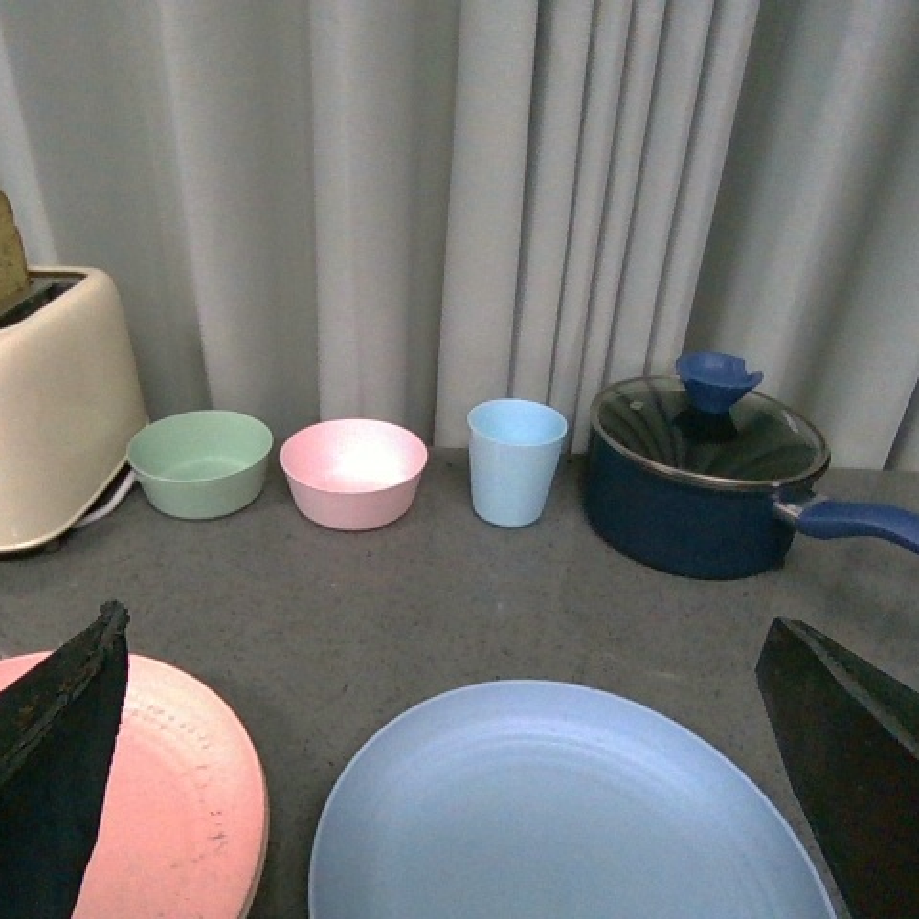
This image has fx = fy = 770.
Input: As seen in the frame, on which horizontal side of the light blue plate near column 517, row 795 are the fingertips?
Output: left
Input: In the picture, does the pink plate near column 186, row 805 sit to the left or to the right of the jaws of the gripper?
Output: left
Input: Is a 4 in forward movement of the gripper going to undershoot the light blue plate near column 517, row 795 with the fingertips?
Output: yes
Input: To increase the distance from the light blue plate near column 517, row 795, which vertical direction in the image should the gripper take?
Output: up
